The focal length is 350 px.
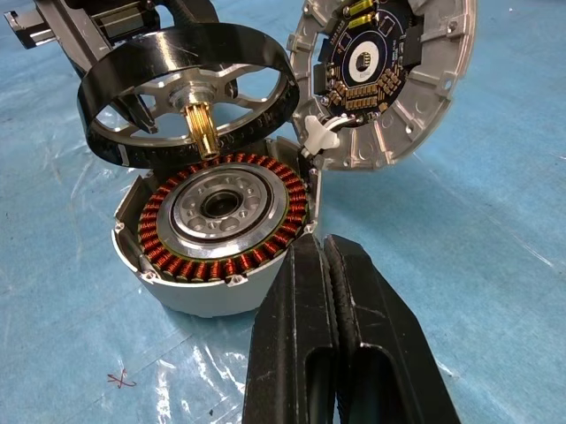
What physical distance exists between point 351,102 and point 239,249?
7.7 centimetres

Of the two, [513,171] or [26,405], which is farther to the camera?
[513,171]

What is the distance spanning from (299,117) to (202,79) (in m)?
0.059

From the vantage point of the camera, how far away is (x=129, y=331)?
15.9cm

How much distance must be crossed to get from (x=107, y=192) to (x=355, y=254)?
0.623 ft

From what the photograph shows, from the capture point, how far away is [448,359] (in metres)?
0.136

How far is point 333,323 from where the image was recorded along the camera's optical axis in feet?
0.213

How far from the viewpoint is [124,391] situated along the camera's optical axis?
0.469ft

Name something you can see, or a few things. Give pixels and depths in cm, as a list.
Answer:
- motor housing [220,230]: 14.6 cm
- spoked rotor [186,93]: 12.0 cm

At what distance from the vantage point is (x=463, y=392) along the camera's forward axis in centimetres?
12.8

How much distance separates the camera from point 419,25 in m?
0.116

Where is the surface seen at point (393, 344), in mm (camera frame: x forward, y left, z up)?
(60, -20, -23)

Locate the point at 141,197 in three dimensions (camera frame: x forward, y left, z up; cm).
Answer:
(16.3, 6.6, 0.8)

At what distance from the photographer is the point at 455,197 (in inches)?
7.25

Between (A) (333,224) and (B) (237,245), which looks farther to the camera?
(A) (333,224)

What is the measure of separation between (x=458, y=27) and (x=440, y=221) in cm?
9.8

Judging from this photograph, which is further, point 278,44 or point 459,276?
point 459,276

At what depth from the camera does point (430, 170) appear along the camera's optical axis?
0.649ft
